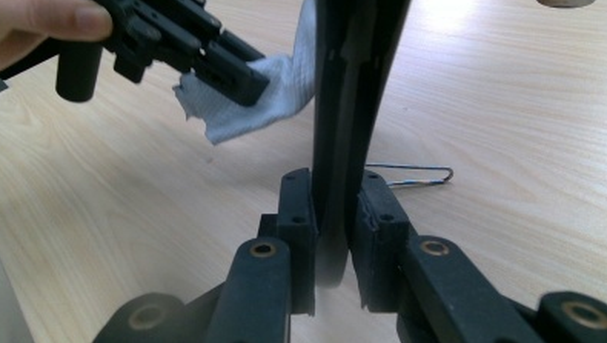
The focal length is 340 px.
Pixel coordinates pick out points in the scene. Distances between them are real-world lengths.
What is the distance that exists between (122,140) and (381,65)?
30.8 centimetres

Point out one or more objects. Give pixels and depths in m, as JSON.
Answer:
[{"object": "table", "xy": [512, 108], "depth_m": 0.248}, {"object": "cloth", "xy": [272, 88], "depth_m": 0.205}]

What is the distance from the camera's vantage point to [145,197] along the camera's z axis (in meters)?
0.251

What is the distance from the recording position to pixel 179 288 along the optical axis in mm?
193

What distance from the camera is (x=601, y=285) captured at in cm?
15.7

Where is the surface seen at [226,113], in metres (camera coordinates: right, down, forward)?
(-0.049, -0.037, 0.214)

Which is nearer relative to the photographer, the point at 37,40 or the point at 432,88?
the point at 37,40

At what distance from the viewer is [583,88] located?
249mm

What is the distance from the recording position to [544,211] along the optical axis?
0.614 ft

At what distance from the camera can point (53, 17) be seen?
0.154 m

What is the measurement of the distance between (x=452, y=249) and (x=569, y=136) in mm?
213

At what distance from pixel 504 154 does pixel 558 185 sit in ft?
0.115

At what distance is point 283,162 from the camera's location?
25.2 cm

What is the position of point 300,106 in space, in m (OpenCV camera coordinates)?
(-0.002, -0.039, 0.203)

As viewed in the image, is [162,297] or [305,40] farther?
[305,40]

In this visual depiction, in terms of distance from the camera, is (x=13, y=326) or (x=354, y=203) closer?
(x=354, y=203)

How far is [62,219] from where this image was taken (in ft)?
0.826

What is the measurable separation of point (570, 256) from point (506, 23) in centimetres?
25.7
